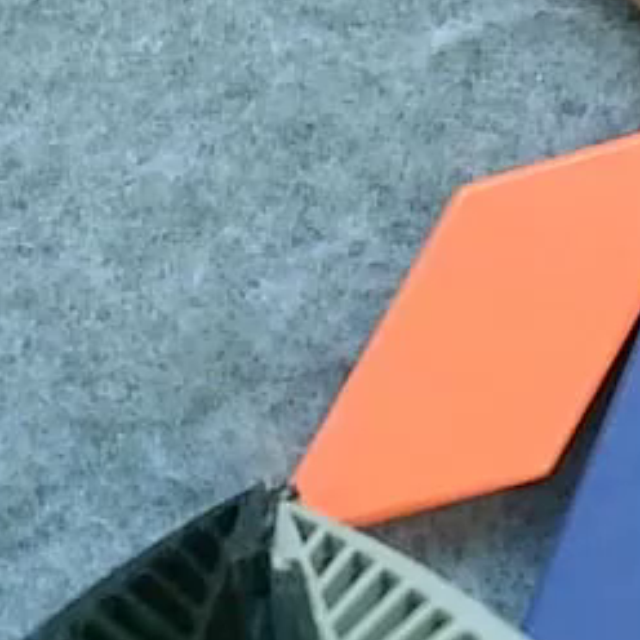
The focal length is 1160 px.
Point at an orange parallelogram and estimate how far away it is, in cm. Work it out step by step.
Position in the image: (522, 321)
Edges: (425, 248), (616, 356)
Apparent span = sqrt((616 - 425)^2 + (356 - 248)^2) = 219 px
Actual span ≈ 2.5 cm
Distance = focal length * actual span / apparent span = 1160 * 2.5 / 219 = 13.2 cm
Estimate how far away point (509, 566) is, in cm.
13.7
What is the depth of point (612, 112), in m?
0.143
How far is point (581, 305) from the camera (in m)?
0.130
